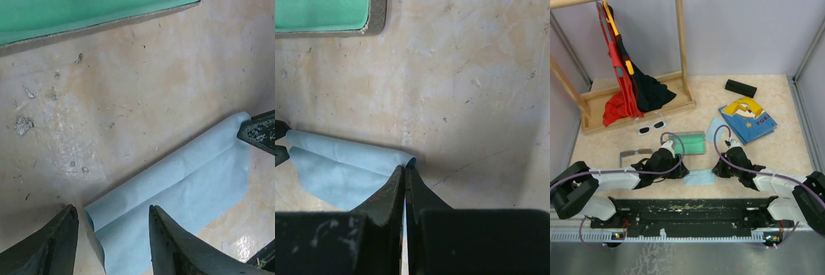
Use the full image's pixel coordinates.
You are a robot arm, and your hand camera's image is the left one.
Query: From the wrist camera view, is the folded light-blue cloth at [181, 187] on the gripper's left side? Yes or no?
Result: no
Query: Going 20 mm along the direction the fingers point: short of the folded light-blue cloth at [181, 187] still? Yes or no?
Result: yes
